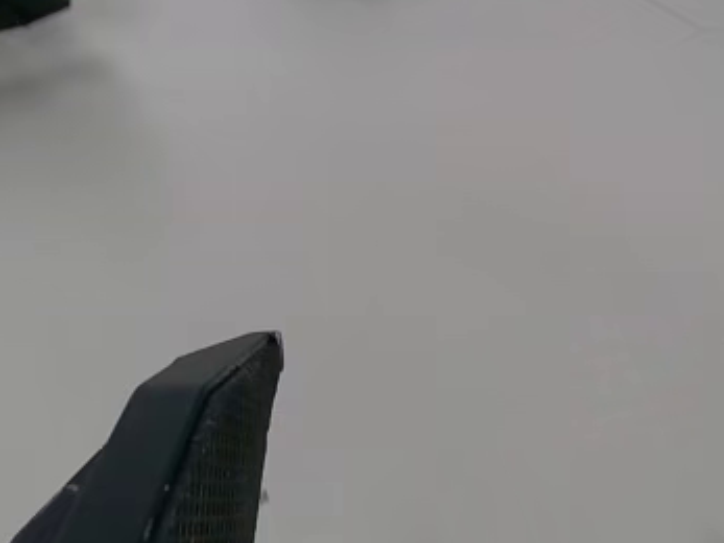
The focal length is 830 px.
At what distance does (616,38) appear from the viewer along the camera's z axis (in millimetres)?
303

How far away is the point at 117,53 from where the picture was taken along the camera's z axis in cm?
33.4

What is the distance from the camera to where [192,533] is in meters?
0.069

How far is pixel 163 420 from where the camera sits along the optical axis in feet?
0.242

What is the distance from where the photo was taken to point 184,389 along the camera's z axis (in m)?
0.078

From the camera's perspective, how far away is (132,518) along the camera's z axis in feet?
0.209

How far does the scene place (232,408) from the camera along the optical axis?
8.2 centimetres

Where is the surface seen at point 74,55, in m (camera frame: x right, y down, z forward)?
(-0.113, -0.085, 0.335)

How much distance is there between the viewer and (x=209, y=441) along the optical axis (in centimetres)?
7.4

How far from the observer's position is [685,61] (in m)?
0.286
